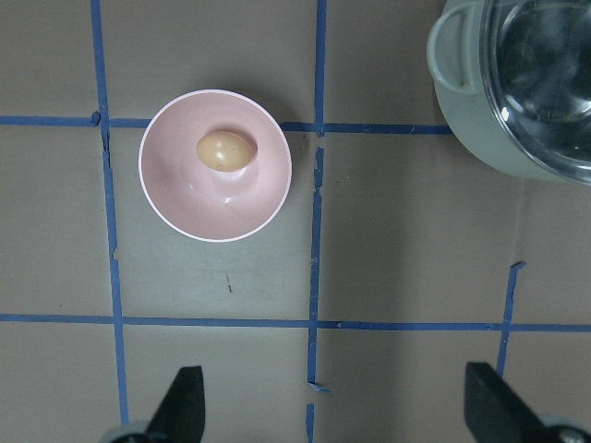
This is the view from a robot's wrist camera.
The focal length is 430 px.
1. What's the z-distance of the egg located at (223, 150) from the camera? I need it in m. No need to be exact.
approximately 0.45 m
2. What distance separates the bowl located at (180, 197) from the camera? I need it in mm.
approximately 467 mm
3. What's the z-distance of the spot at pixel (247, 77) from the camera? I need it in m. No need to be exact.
approximately 0.47 m
